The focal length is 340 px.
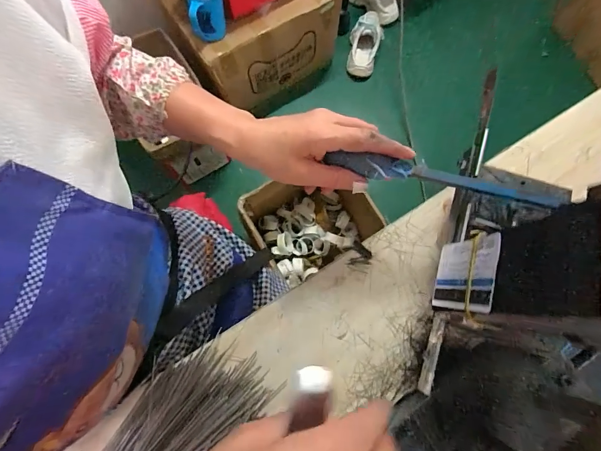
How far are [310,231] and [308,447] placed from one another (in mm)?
857

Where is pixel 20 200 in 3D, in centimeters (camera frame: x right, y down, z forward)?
(-13.9, -1.3, 16.9)

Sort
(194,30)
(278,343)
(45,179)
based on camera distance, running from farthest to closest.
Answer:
(194,30) > (278,343) > (45,179)

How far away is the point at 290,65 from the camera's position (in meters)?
1.029

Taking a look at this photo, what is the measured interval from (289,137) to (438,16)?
1191mm

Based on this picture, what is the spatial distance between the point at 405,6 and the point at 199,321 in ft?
4.160

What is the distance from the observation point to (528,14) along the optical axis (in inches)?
42.92

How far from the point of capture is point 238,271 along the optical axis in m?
0.491

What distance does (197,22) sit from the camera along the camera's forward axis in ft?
2.745

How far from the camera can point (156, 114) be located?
0.325 metres

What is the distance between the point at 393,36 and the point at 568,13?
52.9cm

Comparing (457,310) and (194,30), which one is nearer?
(457,310)

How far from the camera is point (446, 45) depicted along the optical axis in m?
1.216

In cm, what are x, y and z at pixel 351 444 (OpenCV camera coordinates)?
(2.7, 11.5, 17.9)

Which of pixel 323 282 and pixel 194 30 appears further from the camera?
pixel 194 30

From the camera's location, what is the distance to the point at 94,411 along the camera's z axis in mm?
279

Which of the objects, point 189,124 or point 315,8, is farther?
point 315,8

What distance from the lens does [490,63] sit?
3.903 feet

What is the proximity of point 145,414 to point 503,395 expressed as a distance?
353mm

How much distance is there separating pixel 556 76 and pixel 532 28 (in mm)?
178

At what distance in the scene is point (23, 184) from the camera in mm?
169

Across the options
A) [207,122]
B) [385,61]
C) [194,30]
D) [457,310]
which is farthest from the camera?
[385,61]

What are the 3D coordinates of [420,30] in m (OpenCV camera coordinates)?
(0.428, -0.696, 1.217)
